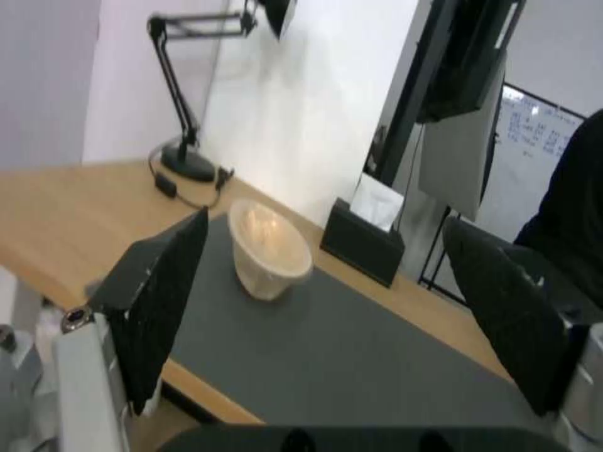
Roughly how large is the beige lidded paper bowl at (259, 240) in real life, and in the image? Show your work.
Actual size ≈ 17.3 cm
Edge pixels: (234, 200), (290, 287)
Size in pixels = √((290 − 234)² + (287 − 200)²) = 103 px
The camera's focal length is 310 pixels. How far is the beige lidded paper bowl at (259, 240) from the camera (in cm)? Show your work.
Distance = focal length × actual size / size in pixels = 310 × 17.3 / 103 = 52.1 cm
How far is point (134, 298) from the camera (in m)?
0.08
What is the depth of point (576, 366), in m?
0.07
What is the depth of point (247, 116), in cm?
94.6
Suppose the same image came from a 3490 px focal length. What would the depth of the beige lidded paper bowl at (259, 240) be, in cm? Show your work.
Distance = focal length × actual size / size in pixels = 3490 × 17.3 / 103 = 586.2 cm
